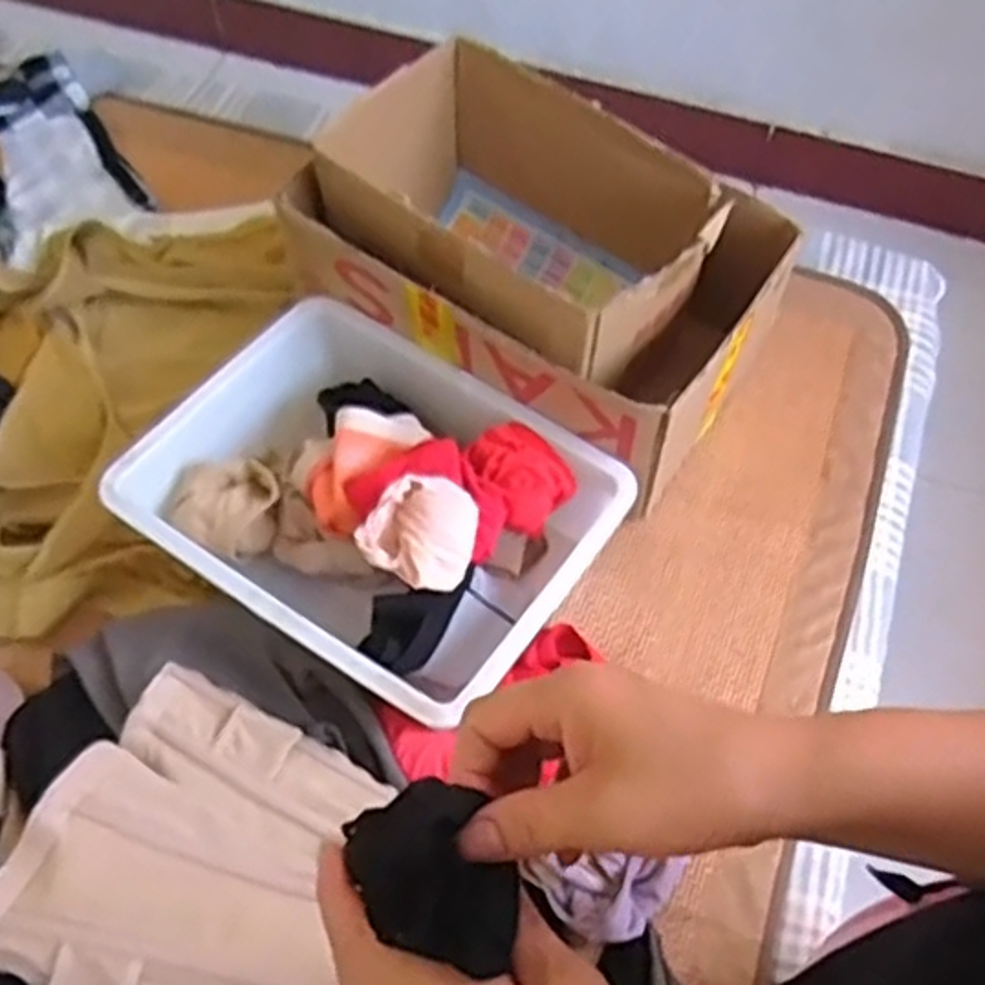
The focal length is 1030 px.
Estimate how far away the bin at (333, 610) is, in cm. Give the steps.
Edges: (200, 385), (552, 618)
Physical span: about 36.1 cm
Span in the image = sqrt((552 - 200)^2 + (618 - 385)^2) = 422 px
Depth = focal length * physical span / span in the image = 1030 * 36.1 / 422 = 88.1 cm
